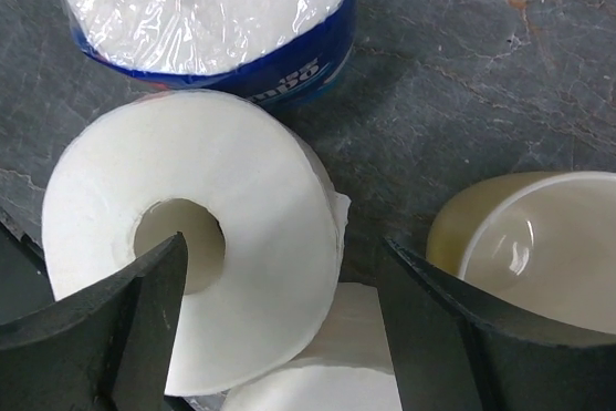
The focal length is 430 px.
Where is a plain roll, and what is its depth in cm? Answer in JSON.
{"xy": [200, 164], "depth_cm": 15.1}
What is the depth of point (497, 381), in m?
0.065
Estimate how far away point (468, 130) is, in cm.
23.6
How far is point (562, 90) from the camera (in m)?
0.228
